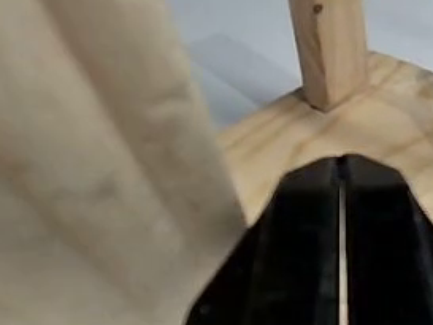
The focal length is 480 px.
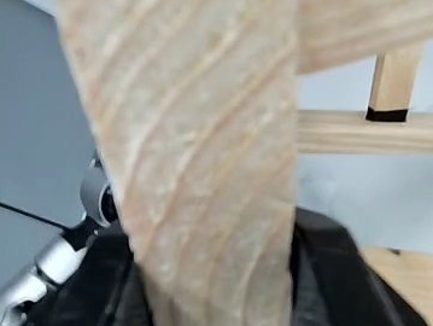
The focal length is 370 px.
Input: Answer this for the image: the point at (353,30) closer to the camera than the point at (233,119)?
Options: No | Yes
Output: No
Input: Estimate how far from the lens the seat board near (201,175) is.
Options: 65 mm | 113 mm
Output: 65 mm
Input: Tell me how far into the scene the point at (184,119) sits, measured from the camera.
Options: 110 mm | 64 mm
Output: 64 mm
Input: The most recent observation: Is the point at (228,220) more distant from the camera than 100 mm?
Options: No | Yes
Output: No
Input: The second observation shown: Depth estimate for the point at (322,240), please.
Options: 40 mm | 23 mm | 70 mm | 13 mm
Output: 70 mm
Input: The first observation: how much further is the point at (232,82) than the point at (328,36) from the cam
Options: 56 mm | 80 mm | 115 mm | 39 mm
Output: 115 mm
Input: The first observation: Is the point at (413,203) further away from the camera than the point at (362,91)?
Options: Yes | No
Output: No
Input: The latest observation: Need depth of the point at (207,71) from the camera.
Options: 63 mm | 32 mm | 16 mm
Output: 63 mm
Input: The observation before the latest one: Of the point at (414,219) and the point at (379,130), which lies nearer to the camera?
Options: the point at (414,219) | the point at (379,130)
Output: the point at (414,219)
